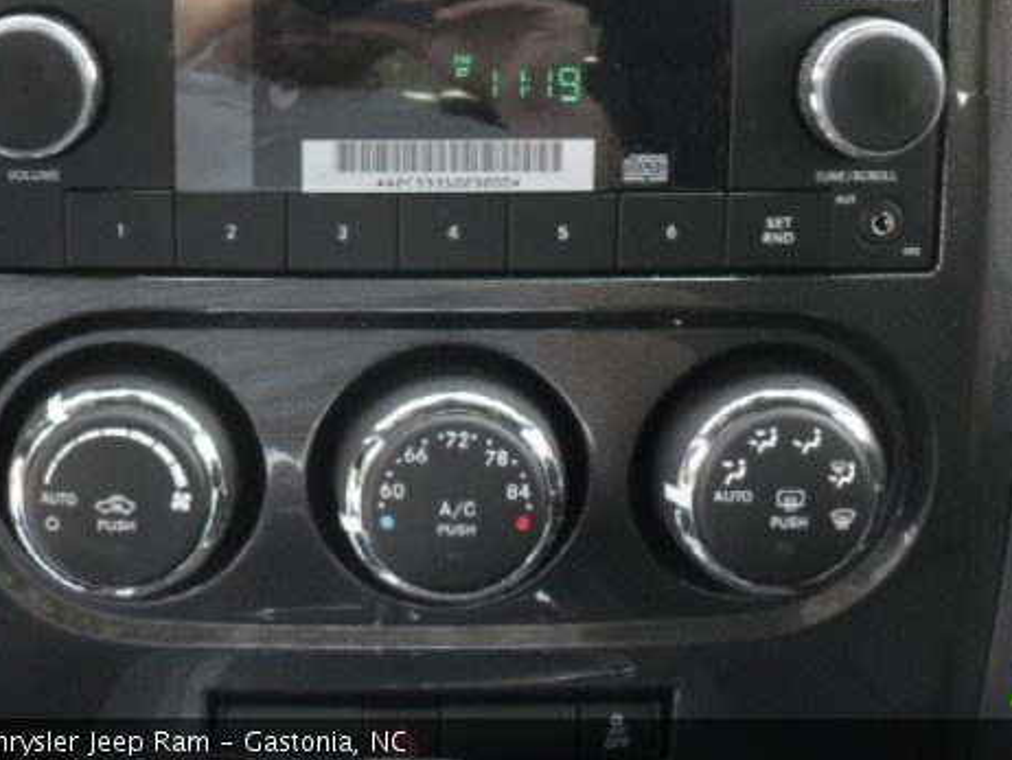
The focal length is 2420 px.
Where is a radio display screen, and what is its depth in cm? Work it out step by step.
Location: (445, 84)
Edge pixels: (174, 75), (726, 88)
Apparent size = √((726 - 174)² + (88 - 75)²) = 552 px
Physical size ≈ 10.7 cm
Depth = focal length · physical size / apparent size = 2420 · 10.7 / 552 = 46.9 cm
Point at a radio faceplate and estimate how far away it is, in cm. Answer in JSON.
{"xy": [450, 38], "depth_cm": 46.7}
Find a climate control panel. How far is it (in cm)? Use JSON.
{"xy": [445, 480], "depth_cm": 46.9}
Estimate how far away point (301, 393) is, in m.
0.480
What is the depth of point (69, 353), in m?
0.480
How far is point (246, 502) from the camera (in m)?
0.487
